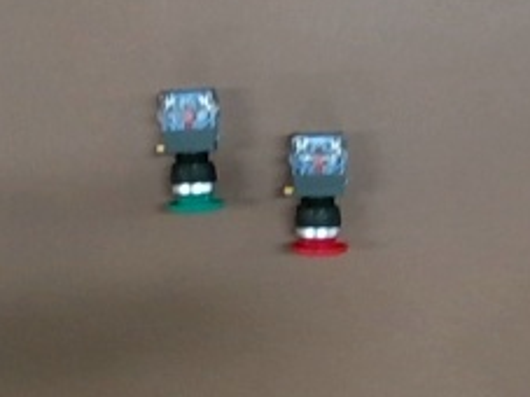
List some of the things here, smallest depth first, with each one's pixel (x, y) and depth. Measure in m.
1. small robot figurine: [318, 166]; 0.566 m
2. small robot figurine: [187, 117]; 0.570 m

